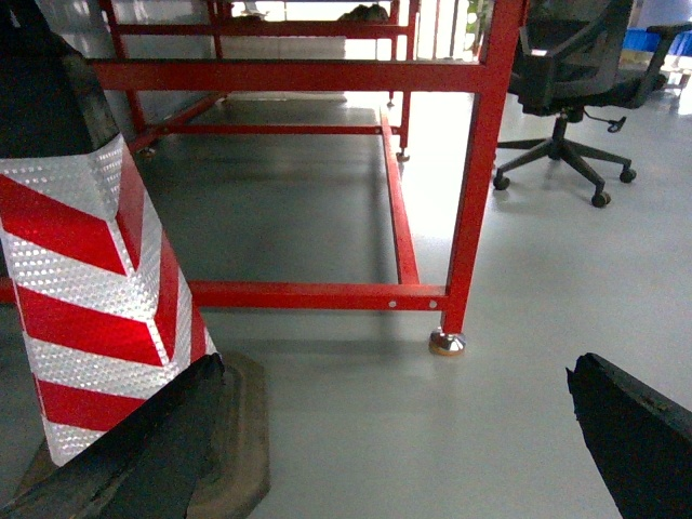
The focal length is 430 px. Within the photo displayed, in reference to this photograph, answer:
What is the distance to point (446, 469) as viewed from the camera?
69.7 cm

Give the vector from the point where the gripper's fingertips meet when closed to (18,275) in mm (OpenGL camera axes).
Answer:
(-368, 16, -361)

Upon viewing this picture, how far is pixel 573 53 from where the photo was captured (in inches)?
58.48

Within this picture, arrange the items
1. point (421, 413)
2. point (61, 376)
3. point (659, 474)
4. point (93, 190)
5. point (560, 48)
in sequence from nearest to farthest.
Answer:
point (659, 474), point (93, 190), point (61, 376), point (421, 413), point (560, 48)

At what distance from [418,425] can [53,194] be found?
64.0 cm

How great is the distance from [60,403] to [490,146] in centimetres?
69.7

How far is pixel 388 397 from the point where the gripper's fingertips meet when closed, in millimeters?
750

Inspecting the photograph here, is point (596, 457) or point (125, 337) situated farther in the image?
point (125, 337)

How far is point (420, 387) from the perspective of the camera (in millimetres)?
834

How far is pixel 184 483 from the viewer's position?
0.271ft

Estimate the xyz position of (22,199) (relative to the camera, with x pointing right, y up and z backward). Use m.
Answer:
(-0.332, 0.069, -0.432)

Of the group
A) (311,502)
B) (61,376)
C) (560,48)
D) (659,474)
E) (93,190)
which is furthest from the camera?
(560,48)

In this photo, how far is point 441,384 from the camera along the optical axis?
33.15 inches

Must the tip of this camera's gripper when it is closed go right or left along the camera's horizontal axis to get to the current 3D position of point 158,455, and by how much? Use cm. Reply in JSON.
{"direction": "left", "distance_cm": 4.2}

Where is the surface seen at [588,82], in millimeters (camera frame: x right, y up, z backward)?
(793, 628, -1452)

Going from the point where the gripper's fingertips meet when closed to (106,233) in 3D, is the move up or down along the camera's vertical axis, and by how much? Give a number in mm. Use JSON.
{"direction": "up", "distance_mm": 61}

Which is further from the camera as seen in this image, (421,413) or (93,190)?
(421,413)

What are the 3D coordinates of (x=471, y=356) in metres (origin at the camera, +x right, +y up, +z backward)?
(0.246, -0.183, -0.900)

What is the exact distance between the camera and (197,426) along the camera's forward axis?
86 millimetres

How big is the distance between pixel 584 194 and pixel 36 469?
173.8cm

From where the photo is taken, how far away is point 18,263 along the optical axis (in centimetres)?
45.6

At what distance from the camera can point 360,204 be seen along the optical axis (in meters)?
1.521

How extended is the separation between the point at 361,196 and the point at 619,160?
3.430 ft

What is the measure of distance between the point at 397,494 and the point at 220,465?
273 millimetres

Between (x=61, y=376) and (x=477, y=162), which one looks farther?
(x=477, y=162)

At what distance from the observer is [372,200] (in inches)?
61.41

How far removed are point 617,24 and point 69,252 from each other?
1.638m
